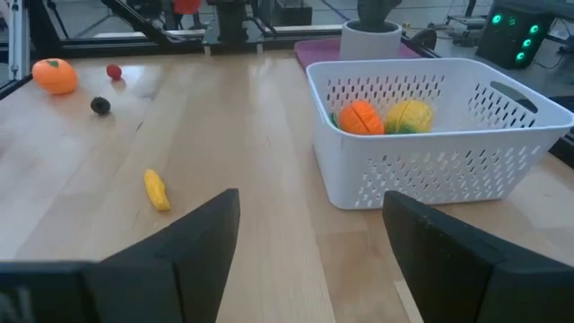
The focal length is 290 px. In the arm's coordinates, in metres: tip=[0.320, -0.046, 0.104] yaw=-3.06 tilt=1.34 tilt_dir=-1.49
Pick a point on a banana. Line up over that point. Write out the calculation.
Banana: at (156, 190)
Going straight down, the gripper lands: below the image
Gap right in the image ≈ -0.133 m
Gap up in the image ≈ 0.128 m
Image right, in the arm's axes = (cos(yaw), sin(yaw)) = (cos(-3.06), sin(-3.06)) = (-0.997, -0.082)
Image up, in the arm's axes = (-sin(yaw), cos(yaw)) = (0.082, -0.997)
Move = gap right × image right + gap up × image up = -0.133 × (-0.997, -0.082) + 0.128 × (0.082, -0.997) = (0.143, -0.117) m
Goal = tip + move = (0.320, -0.046) + (0.143, -0.117) = (0.463, -0.163) m
Length of the move = √(0.143² + (-0.117)²) = 0.185 m
Lined up already (within 0.02 m)? 0.185 ≥ 0.02, so no
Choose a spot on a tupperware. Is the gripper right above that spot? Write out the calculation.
Tupperware: at (430, 147)
Going straight down, the gripper lands: below the image
Gap right in the image ≈ 0.097 m
Gap up in the image ≈ 0.102 m
Image right, in the arm's axes = (cos(yaw), sin(yaw)) = (cos(-3.06), sin(-3.06)) = (-0.997, -0.082)
Image up, in the arm's axes = (-sin(yaw), cos(yaw)) = (0.082, -0.997)
Move = gap right × image right + gap up × image up = 0.097 × (-0.997, -0.082) + 0.102 × (0.082, -0.997) = (-0.088, -0.110) m
Goal = tip + move = (0.320, -0.046) + (-0.088, -0.110) = (0.232, -0.156) m
Length of the move = √((-0.088)² + (-0.110)²) = 0.141 m
Lined up (within 0.02 m)? 0.141 ≥ 0.02, so no
